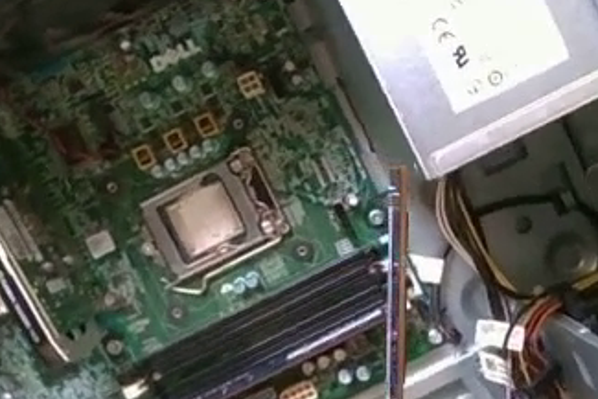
If I'm looking through this camera, how far away is the green motherboard located at [162, 177]? Use centimetres. No need to be exact. Write numbers in words. -> thirty-nine centimetres
Looking at the picture, what's the actual width of the processor socket located at [219, 214]? Use centimetres. No need to be exact. Write numbers in words. -> seven centimetres
How far is the processor socket located at [219, 214] away from the green motherboard located at [162, 177]? Use centimetres. No need to be exact. Write numbers in words. -> four centimetres
How far away does the processor socket located at [219, 214] sit from the point where this was shot? Use centimetres. No need to be exact. Write numbers in words. -> thirty-eight centimetres
